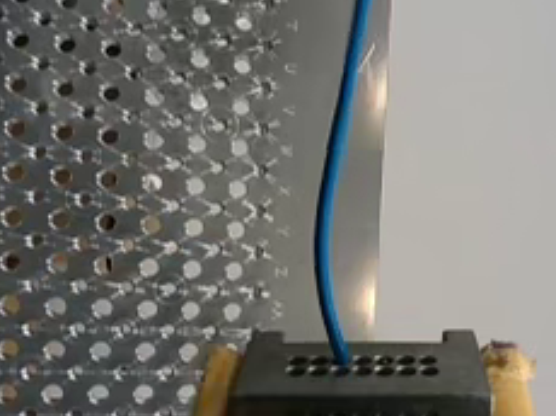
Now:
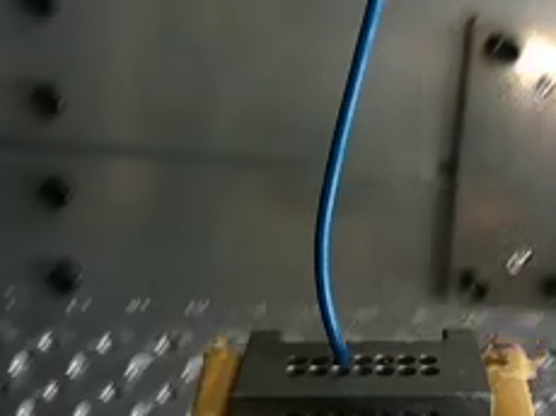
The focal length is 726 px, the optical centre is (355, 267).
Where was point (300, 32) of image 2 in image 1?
out of view
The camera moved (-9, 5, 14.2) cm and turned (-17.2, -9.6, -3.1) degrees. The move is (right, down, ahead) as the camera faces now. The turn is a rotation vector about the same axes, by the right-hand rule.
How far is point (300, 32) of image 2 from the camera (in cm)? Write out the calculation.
Match in image 1: out of view, so can't triangulate
Depth ≈ 22.9 cm
